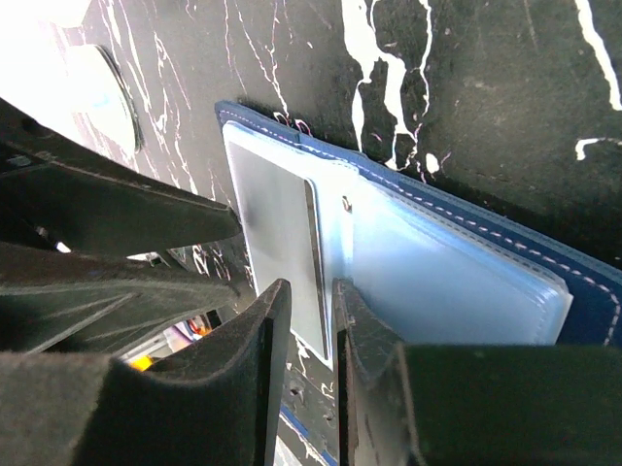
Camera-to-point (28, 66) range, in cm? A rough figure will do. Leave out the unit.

55

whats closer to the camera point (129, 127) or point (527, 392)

point (527, 392)

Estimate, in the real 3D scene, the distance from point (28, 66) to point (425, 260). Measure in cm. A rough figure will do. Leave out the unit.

63

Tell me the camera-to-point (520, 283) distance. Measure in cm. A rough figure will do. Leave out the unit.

9

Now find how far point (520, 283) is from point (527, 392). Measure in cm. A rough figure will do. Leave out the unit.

6

